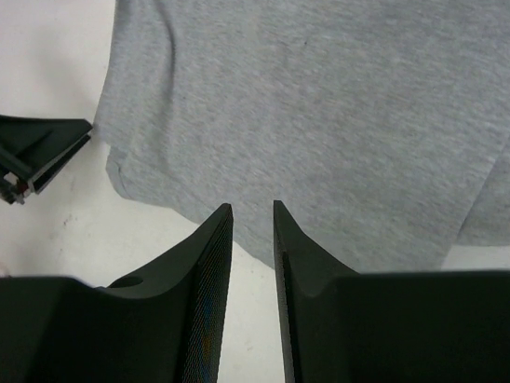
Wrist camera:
Should you shift left or right to be lined up with the grey cloth at 367,82?
Answer: Right, as far as I can tell.
How far ahead of the fingertips, along the approach axis, is the grey cloth at 367,82? (in centimeters)
Answer: Roughly 10.5 cm ahead of the tips.
